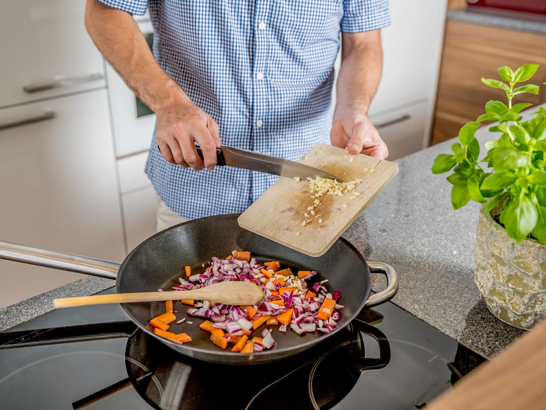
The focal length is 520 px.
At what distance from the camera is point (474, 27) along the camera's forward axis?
7.89 ft

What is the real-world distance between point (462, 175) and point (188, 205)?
0.72 meters

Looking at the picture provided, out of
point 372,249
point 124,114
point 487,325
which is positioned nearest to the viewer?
point 487,325

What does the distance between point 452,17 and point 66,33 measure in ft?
5.85

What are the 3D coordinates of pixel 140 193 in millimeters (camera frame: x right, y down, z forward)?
(-480, -41, 1876)

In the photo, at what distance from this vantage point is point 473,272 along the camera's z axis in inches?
30.8

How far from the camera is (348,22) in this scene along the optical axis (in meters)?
1.22

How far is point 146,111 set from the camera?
1756mm

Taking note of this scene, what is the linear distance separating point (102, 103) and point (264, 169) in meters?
0.96

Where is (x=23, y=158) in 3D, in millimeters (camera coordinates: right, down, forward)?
(-760, -141, 1570)

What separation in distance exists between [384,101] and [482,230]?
75.0 inches

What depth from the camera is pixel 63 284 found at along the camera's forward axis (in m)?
1.82

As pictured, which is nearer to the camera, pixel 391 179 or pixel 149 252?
pixel 149 252

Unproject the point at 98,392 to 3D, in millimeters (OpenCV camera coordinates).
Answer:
(-198, 212, 587)

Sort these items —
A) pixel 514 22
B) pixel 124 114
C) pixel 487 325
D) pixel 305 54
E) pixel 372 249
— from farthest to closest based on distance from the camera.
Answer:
pixel 514 22 > pixel 124 114 > pixel 305 54 > pixel 372 249 > pixel 487 325

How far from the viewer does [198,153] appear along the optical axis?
0.89 metres

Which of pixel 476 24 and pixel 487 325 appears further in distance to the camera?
pixel 476 24

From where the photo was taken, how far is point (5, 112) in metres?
1.49

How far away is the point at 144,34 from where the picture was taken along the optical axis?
5.36 ft

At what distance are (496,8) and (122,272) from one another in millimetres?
2448

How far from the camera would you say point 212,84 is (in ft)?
3.66

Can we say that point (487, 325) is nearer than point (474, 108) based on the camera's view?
Yes

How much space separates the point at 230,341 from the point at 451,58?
2317mm
